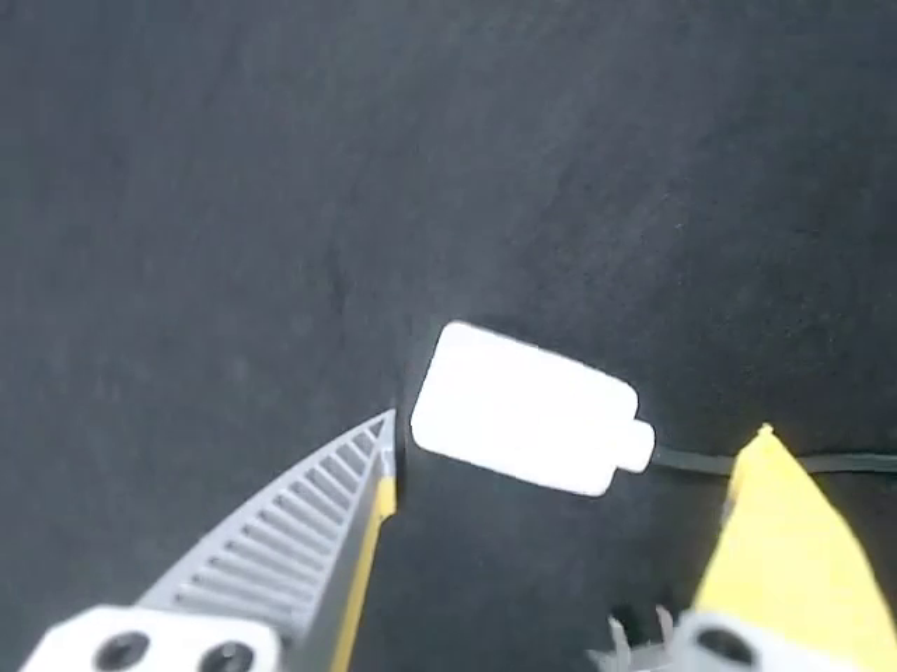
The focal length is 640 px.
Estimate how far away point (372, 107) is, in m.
0.157
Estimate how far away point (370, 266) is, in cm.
16.4
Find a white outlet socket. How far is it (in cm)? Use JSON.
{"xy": [526, 412], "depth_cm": 16.4}
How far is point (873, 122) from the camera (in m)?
0.153
